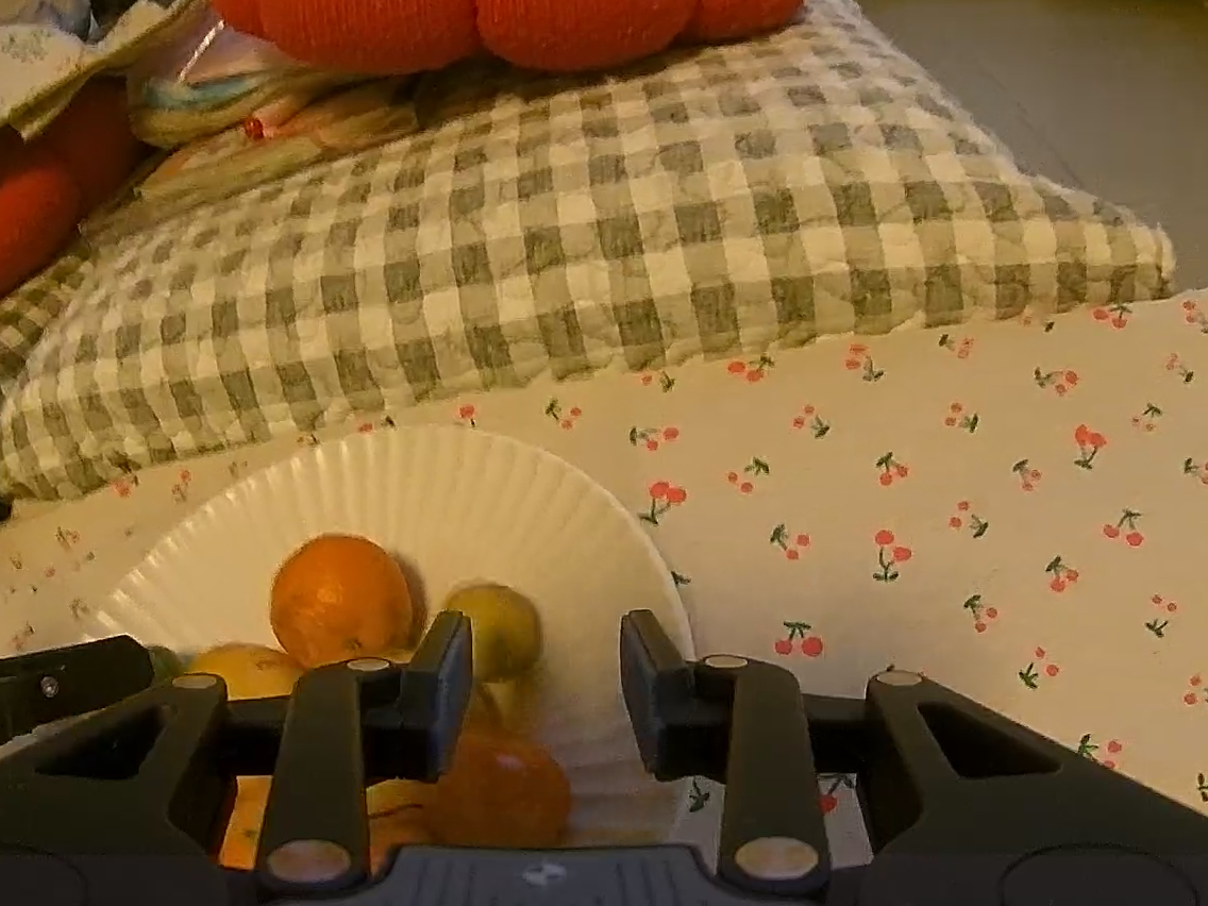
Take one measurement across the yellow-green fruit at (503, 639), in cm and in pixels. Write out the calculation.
True size ≈ 2.7 cm
Edges: (478, 585), (521, 677)
Apparent size = √((521 - 478)² + (677 - 585)²) = 102 px
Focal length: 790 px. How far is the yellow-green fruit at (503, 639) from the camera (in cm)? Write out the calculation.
Depth = focal length · true size / apparent size = 790 · 2.7 / 102 = 20.9 cm
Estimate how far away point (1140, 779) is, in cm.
14.9
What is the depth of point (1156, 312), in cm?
24.4
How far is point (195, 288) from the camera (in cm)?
35.2
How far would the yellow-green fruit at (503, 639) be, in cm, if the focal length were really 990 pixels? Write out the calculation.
Depth = focal length · true size / apparent size = 990 · 2.7 / 102 = 26.2 cm
